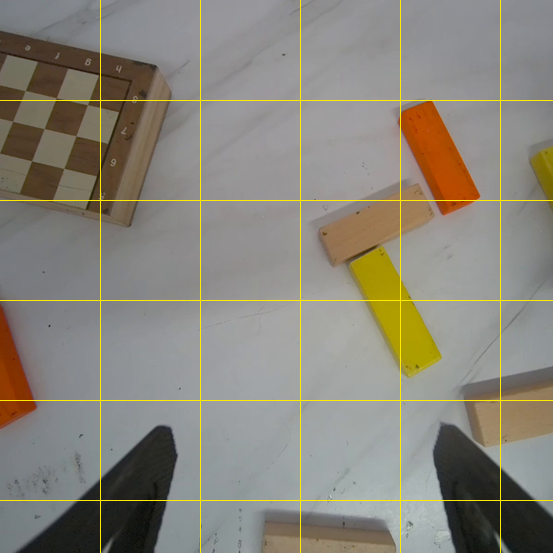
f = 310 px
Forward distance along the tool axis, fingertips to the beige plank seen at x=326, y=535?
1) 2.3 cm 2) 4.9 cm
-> 2)
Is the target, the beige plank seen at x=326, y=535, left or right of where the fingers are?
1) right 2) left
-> 1)
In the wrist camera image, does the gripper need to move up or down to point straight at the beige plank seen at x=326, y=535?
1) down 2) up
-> 1)
